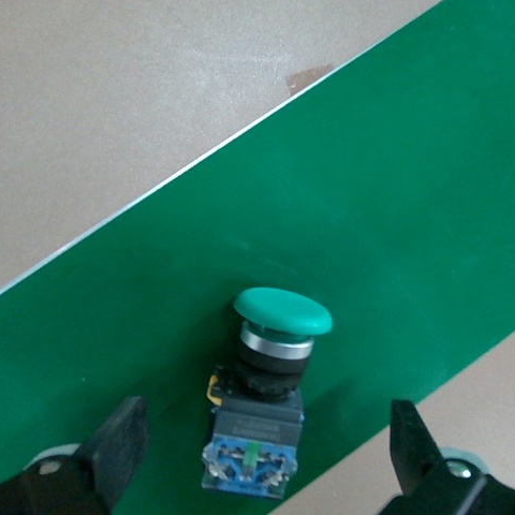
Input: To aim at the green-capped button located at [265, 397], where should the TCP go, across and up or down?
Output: Just 3 millimetres left and 6 millimetres up.
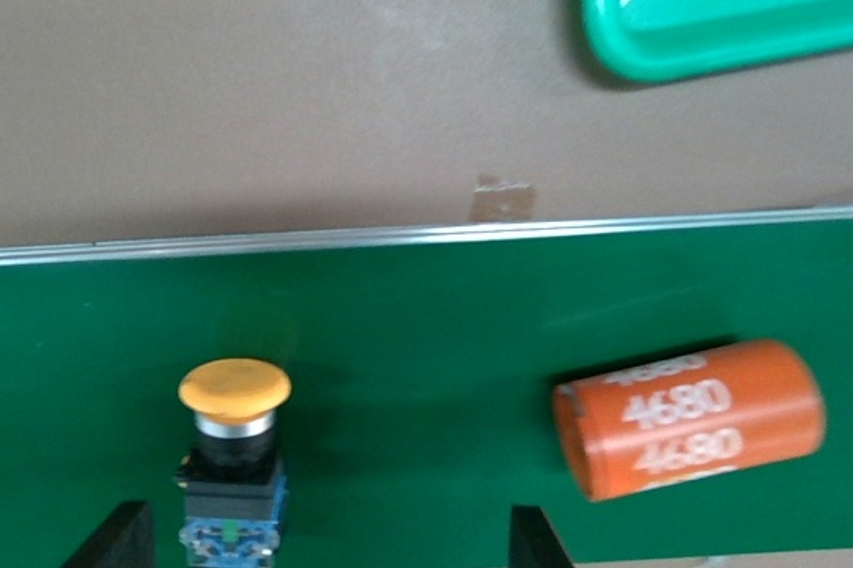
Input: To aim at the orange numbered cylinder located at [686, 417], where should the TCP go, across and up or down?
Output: Just 123 millimetres right and 11 millimetres up.
